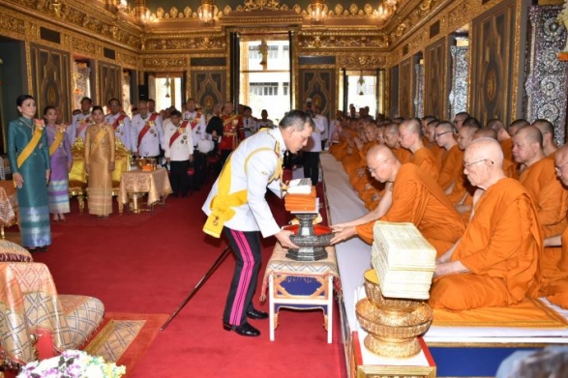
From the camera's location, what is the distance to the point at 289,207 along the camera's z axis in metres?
3.32

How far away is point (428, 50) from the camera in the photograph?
34.1 ft

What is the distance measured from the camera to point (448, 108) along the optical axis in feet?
29.9

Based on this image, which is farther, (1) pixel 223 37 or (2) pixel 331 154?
(1) pixel 223 37

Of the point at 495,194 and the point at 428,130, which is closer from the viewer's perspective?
the point at 495,194

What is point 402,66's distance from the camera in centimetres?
1346

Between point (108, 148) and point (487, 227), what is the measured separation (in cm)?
576

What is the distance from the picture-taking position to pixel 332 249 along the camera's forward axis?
3.60 metres

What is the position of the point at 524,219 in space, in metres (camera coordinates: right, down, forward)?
(1.20, 0.15, 2.55)

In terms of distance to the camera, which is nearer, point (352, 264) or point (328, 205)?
point (352, 264)

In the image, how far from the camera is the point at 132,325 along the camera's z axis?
3.68 metres

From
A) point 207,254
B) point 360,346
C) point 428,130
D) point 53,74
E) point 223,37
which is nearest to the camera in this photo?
point 360,346

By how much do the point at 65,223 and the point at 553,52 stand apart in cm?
647

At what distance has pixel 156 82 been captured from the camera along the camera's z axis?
16.3m

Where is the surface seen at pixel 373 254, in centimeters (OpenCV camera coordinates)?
(40, 29, 228)

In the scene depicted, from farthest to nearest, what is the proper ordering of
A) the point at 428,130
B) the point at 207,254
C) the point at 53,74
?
the point at 53,74
the point at 428,130
the point at 207,254

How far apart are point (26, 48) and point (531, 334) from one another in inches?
378

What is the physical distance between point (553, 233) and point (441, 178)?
2269 mm

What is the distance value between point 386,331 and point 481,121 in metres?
6.10

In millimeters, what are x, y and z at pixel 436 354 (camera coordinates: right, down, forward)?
(726, 785, 2436)

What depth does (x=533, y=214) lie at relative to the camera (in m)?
2.59

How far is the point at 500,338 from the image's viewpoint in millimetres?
2422

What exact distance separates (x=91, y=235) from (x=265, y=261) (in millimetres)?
2385
